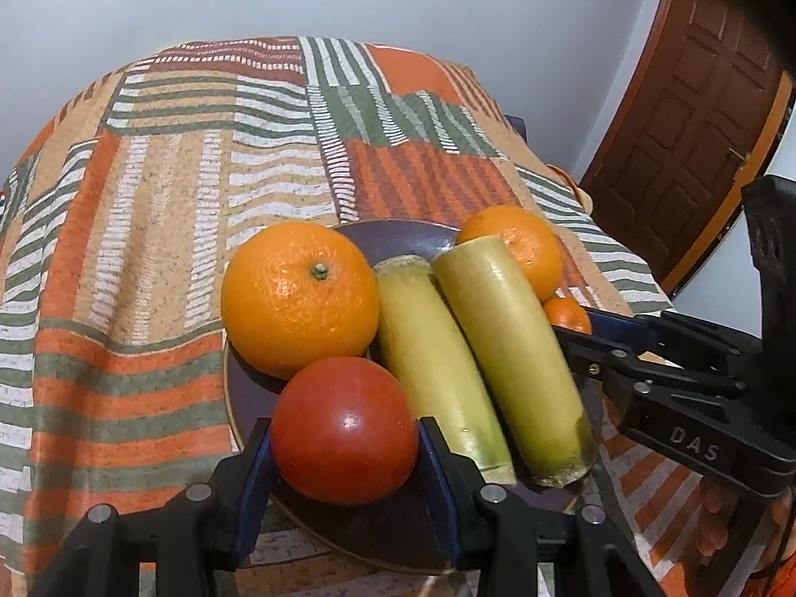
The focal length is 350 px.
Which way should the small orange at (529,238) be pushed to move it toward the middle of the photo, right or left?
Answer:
left
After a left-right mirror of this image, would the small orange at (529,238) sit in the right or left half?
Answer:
left
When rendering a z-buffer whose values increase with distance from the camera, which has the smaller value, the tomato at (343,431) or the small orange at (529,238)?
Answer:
the tomato
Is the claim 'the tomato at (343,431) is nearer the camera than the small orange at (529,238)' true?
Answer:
yes
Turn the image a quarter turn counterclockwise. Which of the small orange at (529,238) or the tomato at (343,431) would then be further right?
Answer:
the tomato
